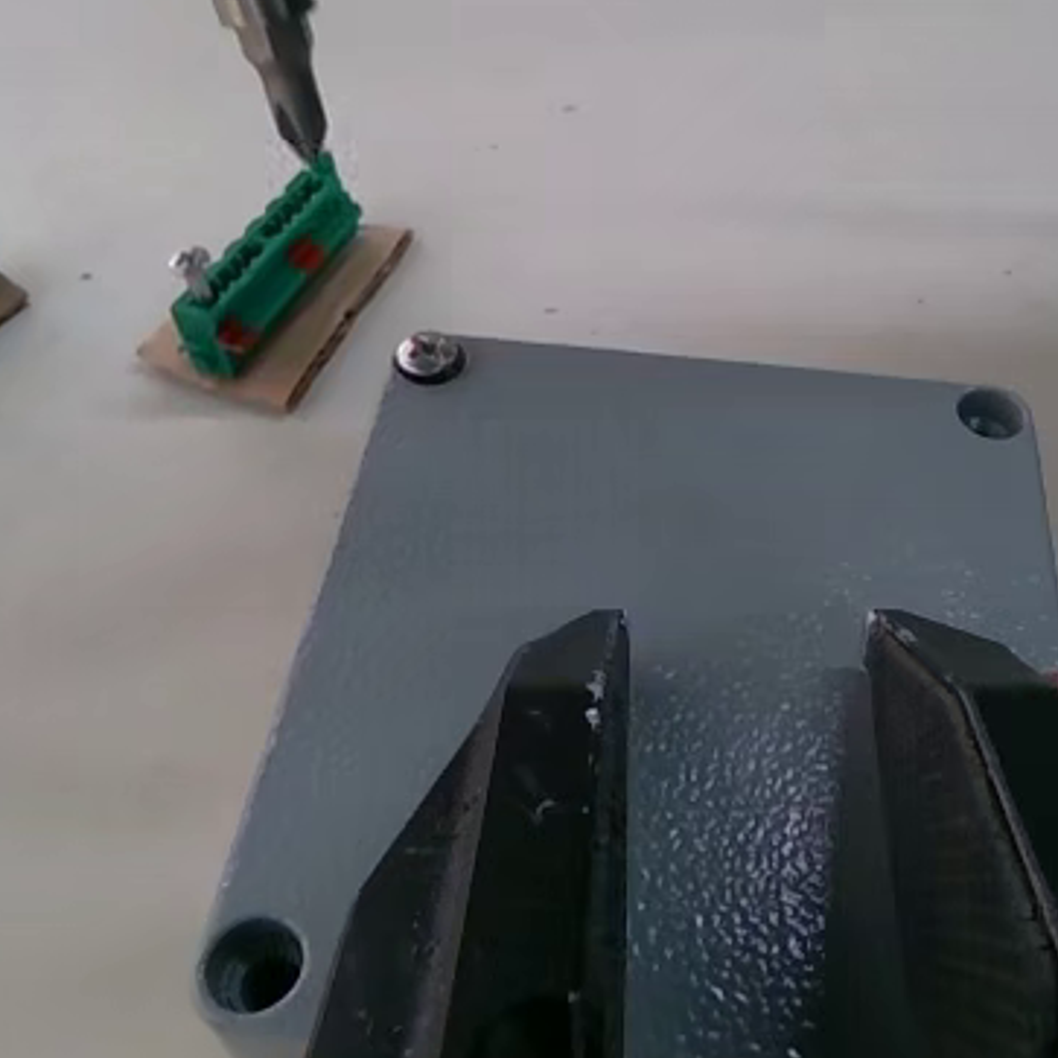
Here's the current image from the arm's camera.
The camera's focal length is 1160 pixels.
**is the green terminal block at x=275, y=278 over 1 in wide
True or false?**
False.

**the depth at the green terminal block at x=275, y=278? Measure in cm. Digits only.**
19.9

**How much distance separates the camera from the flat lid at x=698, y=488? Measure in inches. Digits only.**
4.7

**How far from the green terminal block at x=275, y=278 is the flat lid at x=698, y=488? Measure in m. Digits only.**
0.114

